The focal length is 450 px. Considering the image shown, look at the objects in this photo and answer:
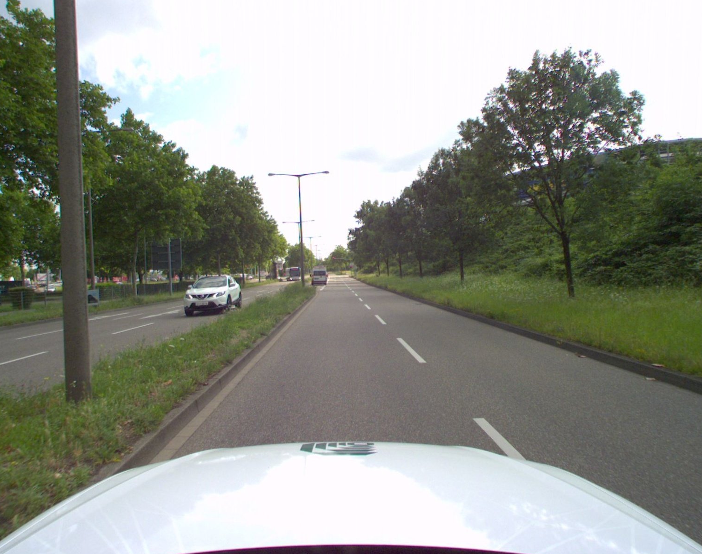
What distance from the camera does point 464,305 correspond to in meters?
17.0

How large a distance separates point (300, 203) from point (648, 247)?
87.3 feet

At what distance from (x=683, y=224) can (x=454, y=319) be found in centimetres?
1103

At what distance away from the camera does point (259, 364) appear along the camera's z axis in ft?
25.4

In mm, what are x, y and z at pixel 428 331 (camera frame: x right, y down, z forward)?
(1958, 1387, 11864)

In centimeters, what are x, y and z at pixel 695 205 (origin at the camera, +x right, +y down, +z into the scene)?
(1429, -295, 1949)

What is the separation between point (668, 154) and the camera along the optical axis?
25292mm

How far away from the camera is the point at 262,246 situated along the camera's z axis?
72525mm

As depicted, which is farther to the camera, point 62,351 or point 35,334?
point 35,334

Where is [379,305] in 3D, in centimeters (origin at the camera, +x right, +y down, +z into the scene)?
(128, 132, 2142)

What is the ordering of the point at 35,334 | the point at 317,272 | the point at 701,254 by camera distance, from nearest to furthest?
the point at 35,334, the point at 701,254, the point at 317,272

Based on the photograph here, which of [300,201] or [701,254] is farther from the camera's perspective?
[300,201]

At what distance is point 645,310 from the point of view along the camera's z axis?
33.2 feet

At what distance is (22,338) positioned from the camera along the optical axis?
43.0 ft

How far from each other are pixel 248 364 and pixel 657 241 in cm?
1913

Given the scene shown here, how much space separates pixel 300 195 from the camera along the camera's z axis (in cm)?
3972

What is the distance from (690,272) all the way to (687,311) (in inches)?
219

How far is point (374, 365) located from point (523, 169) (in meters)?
13.8

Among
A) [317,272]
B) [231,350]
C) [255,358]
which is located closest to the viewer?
[231,350]

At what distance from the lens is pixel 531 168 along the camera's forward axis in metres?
16.4

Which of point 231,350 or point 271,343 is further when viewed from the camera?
point 271,343

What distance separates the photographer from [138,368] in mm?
5451

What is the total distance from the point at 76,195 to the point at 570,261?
75.8 ft
